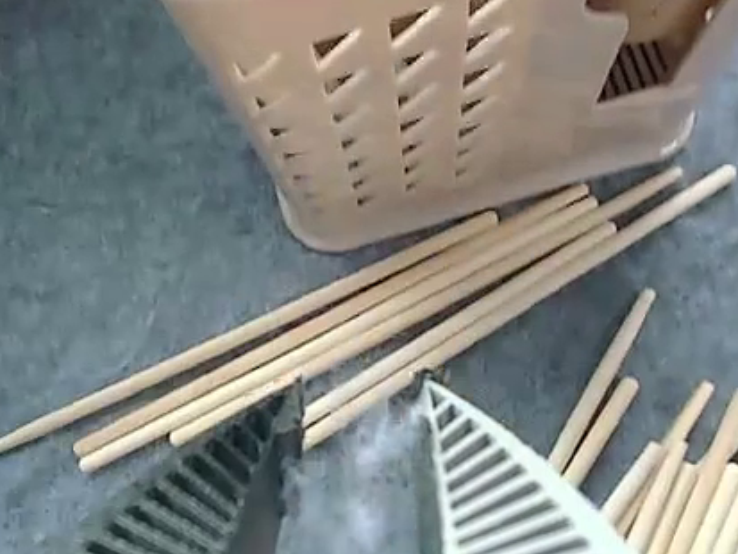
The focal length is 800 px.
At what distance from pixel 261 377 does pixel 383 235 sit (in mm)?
64

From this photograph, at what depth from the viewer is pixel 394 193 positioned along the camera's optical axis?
250 mm

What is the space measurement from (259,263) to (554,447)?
116 millimetres

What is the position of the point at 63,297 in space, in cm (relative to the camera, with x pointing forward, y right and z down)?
(28.7, -11.0, 0.7)

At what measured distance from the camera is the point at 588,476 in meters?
0.26

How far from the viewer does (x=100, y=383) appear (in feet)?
0.91

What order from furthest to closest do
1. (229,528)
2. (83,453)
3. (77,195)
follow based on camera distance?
(77,195), (83,453), (229,528)

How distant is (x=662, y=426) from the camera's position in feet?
0.84

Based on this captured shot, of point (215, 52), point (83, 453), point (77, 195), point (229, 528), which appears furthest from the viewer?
point (77, 195)

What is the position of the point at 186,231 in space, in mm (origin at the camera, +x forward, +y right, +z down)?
(289, -66, -17)

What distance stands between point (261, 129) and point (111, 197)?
130mm

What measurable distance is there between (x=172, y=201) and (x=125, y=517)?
210mm

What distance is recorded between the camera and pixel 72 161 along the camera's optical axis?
30.1 centimetres

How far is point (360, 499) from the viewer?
260 millimetres

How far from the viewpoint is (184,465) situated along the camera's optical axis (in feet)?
0.35

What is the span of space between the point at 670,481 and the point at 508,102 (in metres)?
0.12

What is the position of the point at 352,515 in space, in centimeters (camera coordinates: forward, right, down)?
(25.9, -0.5, 7.6)

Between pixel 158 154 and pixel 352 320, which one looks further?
pixel 158 154

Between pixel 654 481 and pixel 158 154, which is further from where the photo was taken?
pixel 158 154

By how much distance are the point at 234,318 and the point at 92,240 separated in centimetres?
6.3

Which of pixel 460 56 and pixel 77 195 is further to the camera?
pixel 77 195

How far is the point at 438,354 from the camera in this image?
0.869 ft

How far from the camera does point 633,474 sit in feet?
0.79
